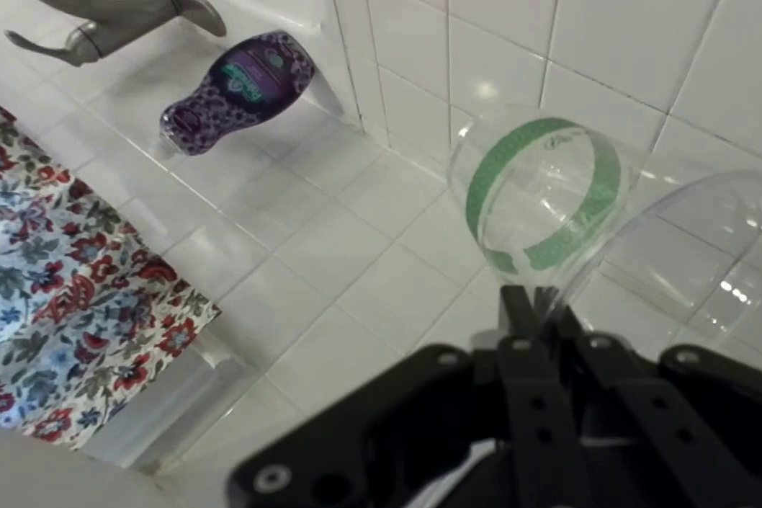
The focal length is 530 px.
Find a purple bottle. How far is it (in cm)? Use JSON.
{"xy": [242, 90], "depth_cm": 69.4}
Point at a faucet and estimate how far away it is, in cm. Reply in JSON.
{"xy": [117, 34], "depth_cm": 85.7}
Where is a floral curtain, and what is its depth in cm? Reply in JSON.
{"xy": [68, 302], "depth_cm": 56.9}
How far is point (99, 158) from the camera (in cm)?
80.0
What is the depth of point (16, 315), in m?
0.628
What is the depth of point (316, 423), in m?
0.098
